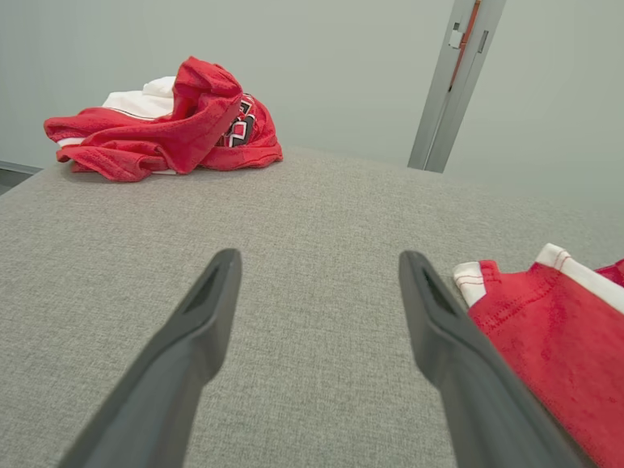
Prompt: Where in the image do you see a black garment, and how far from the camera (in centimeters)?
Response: Not in the image

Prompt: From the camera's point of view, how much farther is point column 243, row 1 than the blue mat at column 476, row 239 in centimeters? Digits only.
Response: No blue mat in this image

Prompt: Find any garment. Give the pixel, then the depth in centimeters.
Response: column 599, row 368, 19.5 cm

